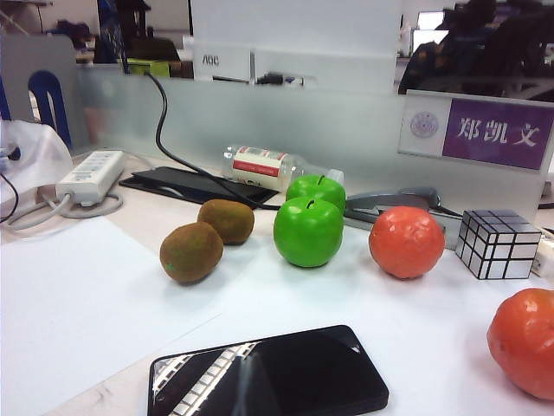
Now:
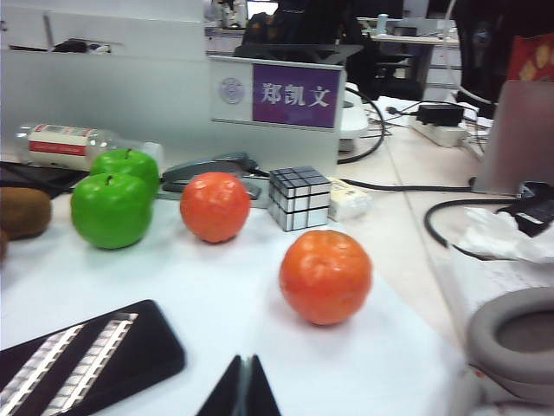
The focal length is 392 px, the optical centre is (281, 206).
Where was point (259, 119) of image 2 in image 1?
[450, 154]
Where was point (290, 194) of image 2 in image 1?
[490, 240]
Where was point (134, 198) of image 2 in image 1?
[331, 223]
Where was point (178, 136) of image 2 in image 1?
[361, 165]
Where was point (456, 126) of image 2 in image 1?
out of view
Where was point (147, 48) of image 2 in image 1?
[337, 81]
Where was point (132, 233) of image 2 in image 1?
[324, 256]
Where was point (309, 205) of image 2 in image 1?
[511, 255]
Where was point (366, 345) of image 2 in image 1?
out of view
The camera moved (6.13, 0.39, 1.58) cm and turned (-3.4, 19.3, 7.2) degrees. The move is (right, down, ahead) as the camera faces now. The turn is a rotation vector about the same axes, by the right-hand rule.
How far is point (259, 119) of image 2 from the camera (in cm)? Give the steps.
In image 1: (450, 154)
Lens distortion: small
With the camera's turn undone = (450, 154) rotated by (3.4, -19.3, -7.2) degrees = (301, 123)
Parallax in x = 301 - 259 = 42 px
Pixels from centre = 301 - 281 = 20 px
Depth = (focal length * move right - pixels from centre * move ahead) / parallax = (392 * 6.13 - 20 * 1.58) / 42 = (2402.96 - 31.6) / 42 = 2371.36 / 42 = 56.5 cm
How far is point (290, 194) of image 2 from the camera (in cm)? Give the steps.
In image 1: (490, 240)
Lens distortion: small
With the camera's turn undone = (490, 240) rotated by (3.4, -19.3, -7.2) degrees = (342, 198)
Parallax in x = 342 - 290 = 52 px
Pixels from centre = 342 - 281 = 61 px
Depth = (focal length * move right - pixels from centre * move ahead) / parallax = (392 * 6.13 - 61 * 1.58) / 52 = (2402.96 - 96.38) / 52 = 2306.58 / 52 = 44.4 cm
